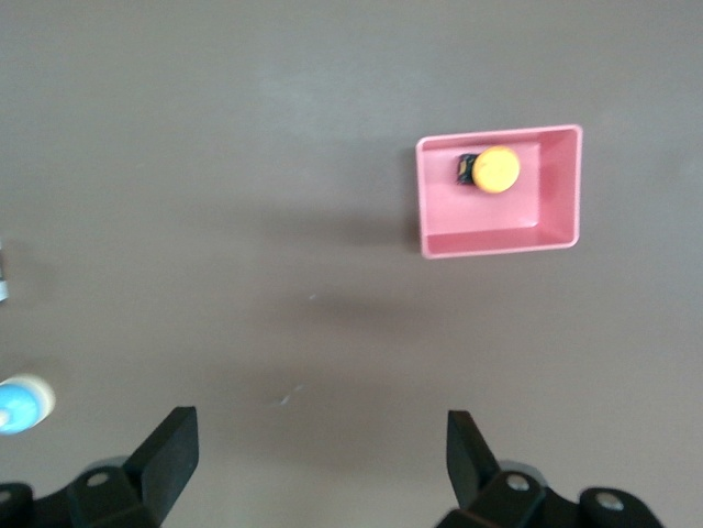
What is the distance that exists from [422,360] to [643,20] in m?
0.411

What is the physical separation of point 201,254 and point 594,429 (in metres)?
0.510

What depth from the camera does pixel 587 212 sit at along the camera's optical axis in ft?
1.491

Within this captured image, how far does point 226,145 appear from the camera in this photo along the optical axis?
44.0 cm

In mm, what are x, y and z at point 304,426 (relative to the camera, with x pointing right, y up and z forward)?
(-60, -195, 516)

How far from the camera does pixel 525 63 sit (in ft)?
1.378

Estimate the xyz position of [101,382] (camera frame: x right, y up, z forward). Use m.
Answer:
(-0.302, -0.139, 0.504)

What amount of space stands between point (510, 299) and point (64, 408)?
547 mm

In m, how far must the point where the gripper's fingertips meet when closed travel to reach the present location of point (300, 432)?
0.387

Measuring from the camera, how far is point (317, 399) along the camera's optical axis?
19.99 inches

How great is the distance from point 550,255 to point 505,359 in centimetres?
12.9

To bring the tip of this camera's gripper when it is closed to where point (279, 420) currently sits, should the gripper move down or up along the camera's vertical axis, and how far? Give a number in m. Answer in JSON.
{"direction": "down", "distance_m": 0.128}

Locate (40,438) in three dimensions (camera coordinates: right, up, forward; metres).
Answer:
(-0.390, -0.214, 0.523)

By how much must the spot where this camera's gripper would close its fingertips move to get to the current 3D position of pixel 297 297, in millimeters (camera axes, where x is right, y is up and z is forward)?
(-53, 24, 314)

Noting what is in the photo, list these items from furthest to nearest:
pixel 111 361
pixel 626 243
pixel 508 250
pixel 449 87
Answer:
pixel 111 361 → pixel 626 243 → pixel 449 87 → pixel 508 250

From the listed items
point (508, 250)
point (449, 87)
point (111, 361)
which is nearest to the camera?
point (508, 250)

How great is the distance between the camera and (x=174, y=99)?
0.429 meters

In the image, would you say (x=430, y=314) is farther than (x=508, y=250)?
Yes

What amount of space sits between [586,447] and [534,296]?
0.212 metres

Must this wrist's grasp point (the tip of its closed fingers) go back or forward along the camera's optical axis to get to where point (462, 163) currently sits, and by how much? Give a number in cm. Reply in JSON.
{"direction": "forward", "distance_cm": 24.4}

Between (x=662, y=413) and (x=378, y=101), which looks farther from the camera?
(x=662, y=413)

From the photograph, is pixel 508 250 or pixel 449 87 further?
pixel 449 87

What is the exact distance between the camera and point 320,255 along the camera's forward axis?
46.7cm

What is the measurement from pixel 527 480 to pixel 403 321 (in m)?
0.380

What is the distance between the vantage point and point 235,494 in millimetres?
540

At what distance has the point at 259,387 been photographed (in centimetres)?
50.4

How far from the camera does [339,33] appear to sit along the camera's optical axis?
415 mm
